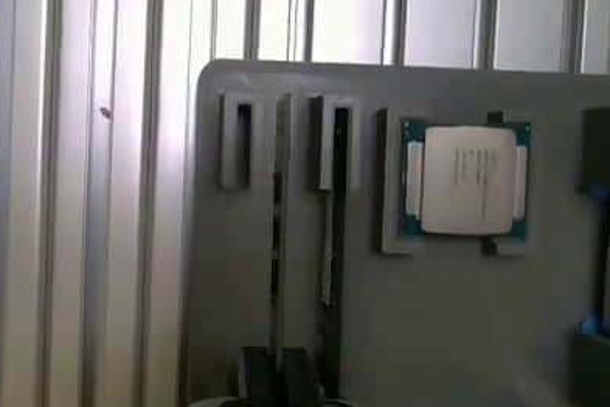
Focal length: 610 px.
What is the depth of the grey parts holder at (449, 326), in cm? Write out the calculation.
True size ≈ 17.2 cm
Edge pixels: (191, 244), (597, 271)
Size in pixels = √((597 − 191)² + (271 − 244)²) = 407 px
Distance from the camera = focal length × true size ÷ size in pixels = 610 × 17.2 ÷ 407 = 25.8 cm
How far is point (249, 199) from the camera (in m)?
0.25
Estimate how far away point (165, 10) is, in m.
0.25
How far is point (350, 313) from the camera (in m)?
0.25
